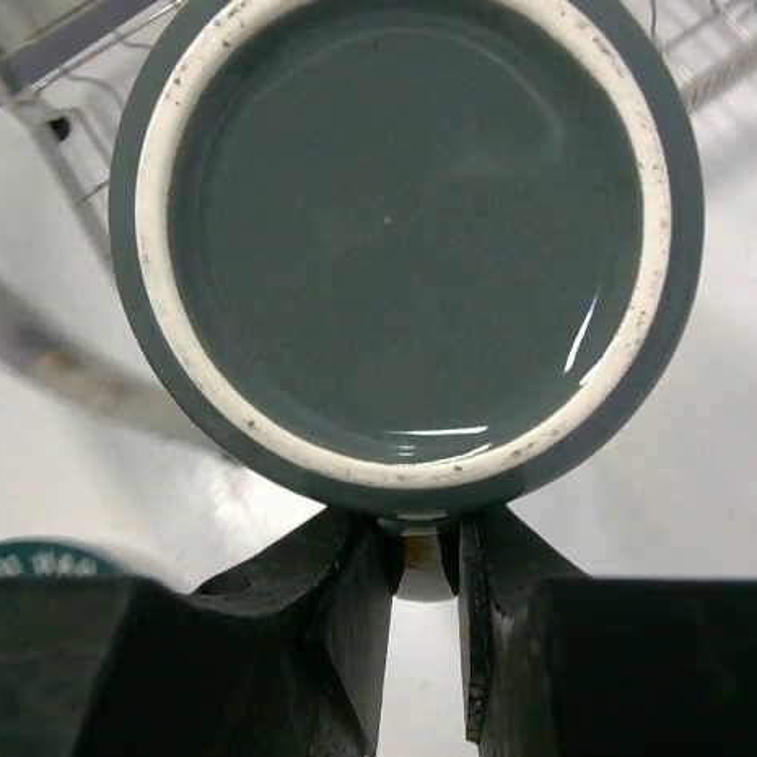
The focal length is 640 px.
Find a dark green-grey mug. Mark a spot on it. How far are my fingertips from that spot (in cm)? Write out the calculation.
Where the fingertips would meet: pixel (426, 467), depth ≈ 14.9 cm
Dark green-grey mug: pixel (409, 220), depth ≈ 9.0 cm
Ahead = object depth - fingertip depth = 9.0 - 14.9 = -5.9 cm
Right of the fingertips ≈ 0.0 cm
Down from the fingertips ≈ -4.2 cm
Distance = √(ahead² + right² + down²) = √((-5.9)² + 0.0² + (-4.2)²) = 7.2 cm
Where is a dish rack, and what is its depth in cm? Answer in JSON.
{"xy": [713, 41], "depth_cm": 38.1}
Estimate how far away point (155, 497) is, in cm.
35.4
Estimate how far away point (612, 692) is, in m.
0.031
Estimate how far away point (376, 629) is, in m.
0.103
